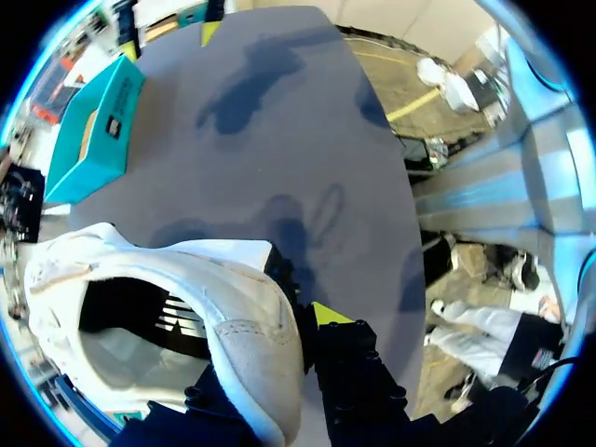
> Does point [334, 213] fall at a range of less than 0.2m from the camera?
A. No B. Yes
A
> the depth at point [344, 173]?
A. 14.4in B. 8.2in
A
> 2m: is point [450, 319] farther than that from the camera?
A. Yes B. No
B
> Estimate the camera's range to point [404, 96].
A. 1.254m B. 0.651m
A
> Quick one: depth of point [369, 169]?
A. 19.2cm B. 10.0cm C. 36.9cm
C
